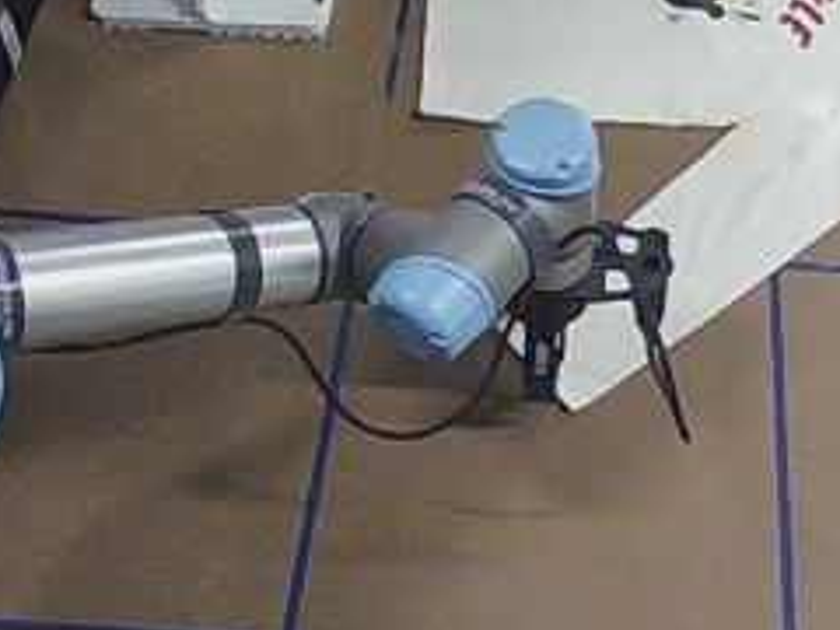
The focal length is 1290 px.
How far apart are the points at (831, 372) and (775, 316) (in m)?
0.075
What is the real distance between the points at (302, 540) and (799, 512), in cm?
41.6
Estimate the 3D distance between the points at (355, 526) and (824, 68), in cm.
69.4
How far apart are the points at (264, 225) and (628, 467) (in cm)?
39.8
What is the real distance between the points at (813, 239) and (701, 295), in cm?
13.4
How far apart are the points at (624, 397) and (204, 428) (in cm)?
37.0
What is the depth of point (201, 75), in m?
1.377
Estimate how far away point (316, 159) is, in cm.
130.8
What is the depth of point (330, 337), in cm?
119.0
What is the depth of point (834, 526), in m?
1.084
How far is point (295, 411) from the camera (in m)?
1.146
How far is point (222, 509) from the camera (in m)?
1.088
